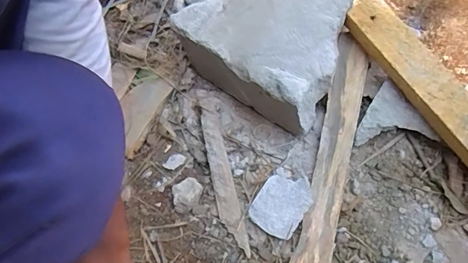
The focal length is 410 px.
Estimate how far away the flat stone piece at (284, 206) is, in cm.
48.7
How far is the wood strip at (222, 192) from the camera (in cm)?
51.1
